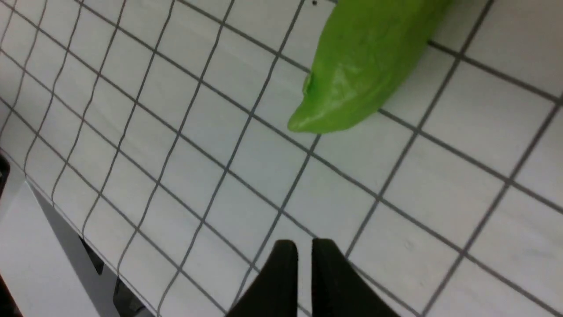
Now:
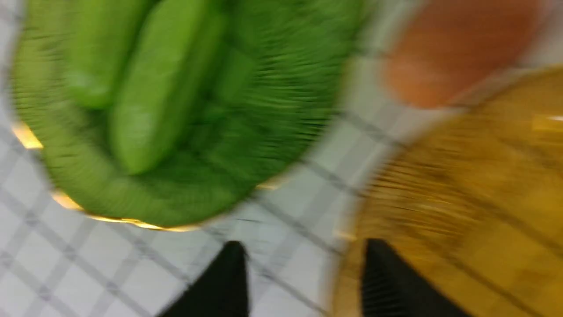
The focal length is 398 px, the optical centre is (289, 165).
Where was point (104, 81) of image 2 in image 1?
out of view
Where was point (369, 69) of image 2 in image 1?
out of view
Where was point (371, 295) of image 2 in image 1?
on the gripper
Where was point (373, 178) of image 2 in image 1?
out of view
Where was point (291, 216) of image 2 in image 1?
out of view
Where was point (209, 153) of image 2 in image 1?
out of view
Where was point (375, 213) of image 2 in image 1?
out of view
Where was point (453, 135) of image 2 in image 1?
out of view
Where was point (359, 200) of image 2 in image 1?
out of view
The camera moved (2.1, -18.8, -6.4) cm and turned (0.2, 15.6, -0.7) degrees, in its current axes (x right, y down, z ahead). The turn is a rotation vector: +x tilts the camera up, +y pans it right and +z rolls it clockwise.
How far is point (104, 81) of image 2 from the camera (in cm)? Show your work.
Same point in image 1: out of view, so can't triangulate
Depth: about 26.7 cm
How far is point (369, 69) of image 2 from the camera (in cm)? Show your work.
Same point in image 1: out of view, so can't triangulate
Depth: about 27.1 cm
